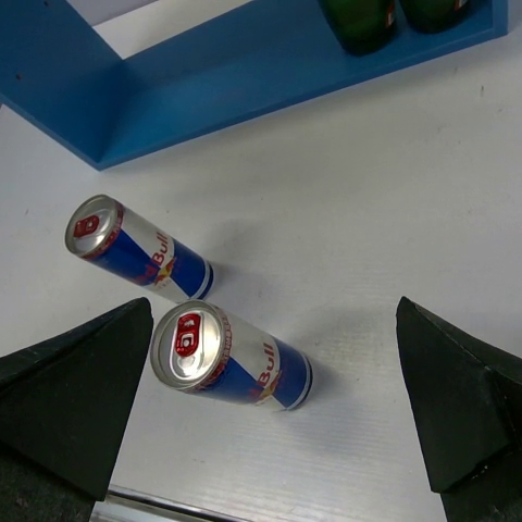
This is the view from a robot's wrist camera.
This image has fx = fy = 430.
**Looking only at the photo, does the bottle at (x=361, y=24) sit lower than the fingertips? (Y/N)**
N

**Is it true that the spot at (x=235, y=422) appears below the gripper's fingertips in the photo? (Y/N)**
Y

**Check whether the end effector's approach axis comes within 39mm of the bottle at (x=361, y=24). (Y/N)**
N

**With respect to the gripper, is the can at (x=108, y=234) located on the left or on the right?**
Left

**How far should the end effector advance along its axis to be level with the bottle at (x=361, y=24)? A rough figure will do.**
Approx. 35cm

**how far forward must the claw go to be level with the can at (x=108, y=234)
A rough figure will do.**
Approx. 13cm

